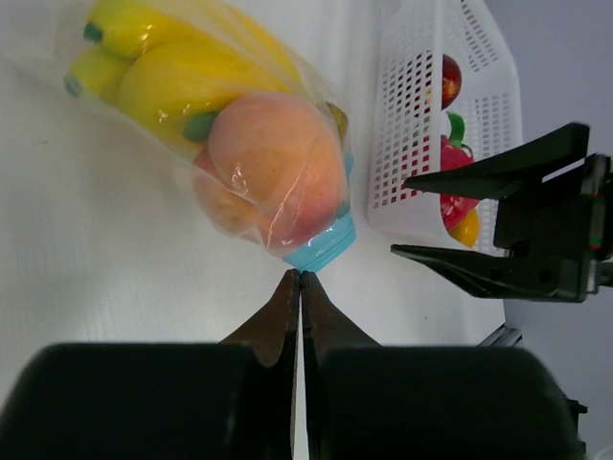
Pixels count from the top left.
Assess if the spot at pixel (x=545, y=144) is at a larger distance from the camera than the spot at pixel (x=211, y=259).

no

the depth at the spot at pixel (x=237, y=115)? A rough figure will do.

Roughly 157 millimeters from the viewpoint.

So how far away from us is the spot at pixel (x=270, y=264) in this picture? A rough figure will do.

About 320 millimeters from the camera.

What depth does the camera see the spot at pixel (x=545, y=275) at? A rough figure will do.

Close to 208 millimeters.

